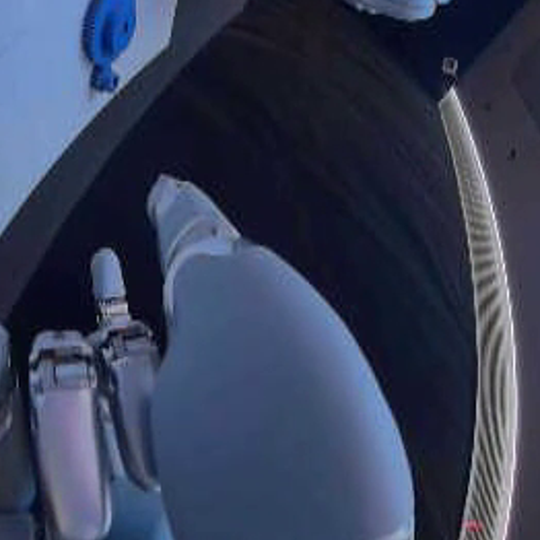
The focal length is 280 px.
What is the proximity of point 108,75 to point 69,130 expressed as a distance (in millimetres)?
50

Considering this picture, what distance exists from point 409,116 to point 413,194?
0.617 metres

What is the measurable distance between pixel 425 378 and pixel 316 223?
77.9cm

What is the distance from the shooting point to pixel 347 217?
3.512 feet

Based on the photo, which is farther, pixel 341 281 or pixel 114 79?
pixel 341 281

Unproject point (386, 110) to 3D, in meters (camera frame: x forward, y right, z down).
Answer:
(1.575, 0.734, -0.760)

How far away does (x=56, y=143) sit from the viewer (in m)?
0.169

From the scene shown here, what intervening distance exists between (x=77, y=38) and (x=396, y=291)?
1231 millimetres

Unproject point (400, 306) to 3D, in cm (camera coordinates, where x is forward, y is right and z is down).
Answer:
(115.2, 56.3, 11.0)

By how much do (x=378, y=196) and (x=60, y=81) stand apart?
127.8cm

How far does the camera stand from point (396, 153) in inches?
58.45

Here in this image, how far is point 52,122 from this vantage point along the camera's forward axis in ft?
0.504

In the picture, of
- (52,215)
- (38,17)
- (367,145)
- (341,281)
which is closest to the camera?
(38,17)

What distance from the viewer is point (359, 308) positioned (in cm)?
99.2

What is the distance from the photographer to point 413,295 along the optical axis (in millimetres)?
1229

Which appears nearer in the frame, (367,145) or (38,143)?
(38,143)

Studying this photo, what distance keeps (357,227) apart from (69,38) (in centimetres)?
106.8

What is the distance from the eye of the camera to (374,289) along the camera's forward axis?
1065 millimetres

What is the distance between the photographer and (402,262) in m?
1.235

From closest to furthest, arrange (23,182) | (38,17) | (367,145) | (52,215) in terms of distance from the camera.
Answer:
(38,17)
(23,182)
(52,215)
(367,145)

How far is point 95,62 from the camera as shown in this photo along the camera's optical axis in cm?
16.6

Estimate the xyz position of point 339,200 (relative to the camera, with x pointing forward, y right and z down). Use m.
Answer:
(1.064, 0.268, -0.209)

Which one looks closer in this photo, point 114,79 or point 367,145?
point 114,79
